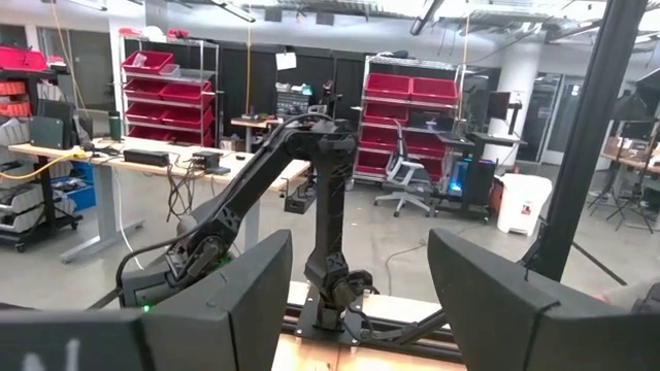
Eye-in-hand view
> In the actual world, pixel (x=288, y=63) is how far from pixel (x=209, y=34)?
~50.2 in
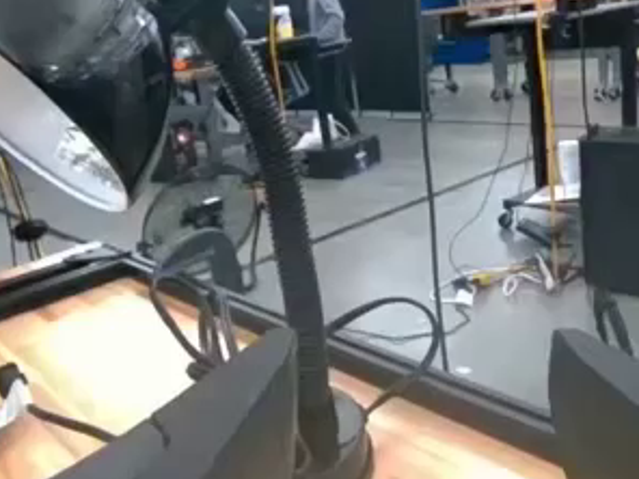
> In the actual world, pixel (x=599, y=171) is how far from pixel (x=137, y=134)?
~92.3 in
